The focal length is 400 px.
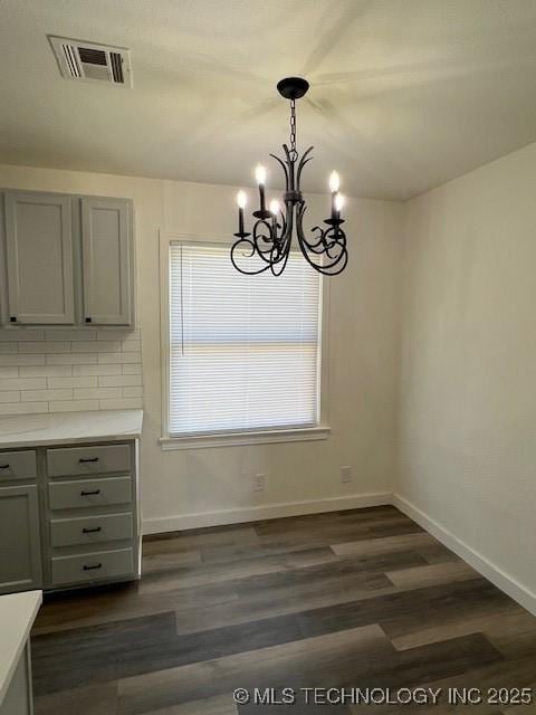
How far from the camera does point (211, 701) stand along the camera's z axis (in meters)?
1.68

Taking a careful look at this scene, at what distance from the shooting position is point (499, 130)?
6.81 feet

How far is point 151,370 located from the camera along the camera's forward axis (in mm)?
2916

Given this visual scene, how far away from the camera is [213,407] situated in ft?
10.1

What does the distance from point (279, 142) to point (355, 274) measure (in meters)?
1.33

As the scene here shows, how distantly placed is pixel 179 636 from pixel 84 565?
28.2 inches

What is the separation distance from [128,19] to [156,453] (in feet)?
8.22

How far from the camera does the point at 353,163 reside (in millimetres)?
2525

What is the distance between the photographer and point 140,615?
217 centimetres

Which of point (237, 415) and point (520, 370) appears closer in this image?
point (520, 370)

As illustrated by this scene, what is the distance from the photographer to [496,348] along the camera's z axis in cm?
246

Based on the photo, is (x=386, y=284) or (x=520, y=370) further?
(x=386, y=284)

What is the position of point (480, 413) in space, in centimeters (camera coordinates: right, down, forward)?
(138, 36, 258)

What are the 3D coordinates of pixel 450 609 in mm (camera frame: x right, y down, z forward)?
(1026, 1415, 2242)

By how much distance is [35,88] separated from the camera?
1718 millimetres

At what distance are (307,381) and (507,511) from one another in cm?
160

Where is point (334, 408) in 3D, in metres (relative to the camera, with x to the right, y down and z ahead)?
(0.56, 0.42, 3.34)

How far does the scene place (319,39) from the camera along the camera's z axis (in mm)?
1405

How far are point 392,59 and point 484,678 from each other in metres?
2.64

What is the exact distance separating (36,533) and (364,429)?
247 cm

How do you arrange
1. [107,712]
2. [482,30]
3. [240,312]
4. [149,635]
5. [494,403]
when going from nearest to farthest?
[482,30], [107,712], [149,635], [494,403], [240,312]

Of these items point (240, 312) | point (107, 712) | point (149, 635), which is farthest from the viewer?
point (240, 312)

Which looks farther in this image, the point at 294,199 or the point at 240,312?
the point at 240,312
